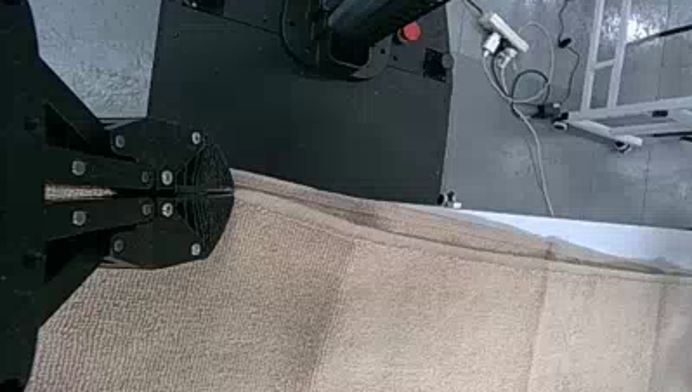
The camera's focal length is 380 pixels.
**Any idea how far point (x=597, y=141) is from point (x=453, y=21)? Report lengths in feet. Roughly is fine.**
3 feet.

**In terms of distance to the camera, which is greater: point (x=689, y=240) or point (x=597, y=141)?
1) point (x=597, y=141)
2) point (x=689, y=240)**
1)

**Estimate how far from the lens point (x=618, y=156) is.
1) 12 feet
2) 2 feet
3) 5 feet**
3)

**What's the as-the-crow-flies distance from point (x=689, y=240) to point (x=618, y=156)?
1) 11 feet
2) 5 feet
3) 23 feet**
2)

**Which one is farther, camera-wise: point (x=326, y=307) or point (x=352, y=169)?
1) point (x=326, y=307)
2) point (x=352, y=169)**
2)

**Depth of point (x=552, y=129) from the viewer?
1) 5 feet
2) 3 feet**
1)

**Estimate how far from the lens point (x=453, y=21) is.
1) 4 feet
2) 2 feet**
1)

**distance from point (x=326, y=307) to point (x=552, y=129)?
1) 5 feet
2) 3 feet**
1)

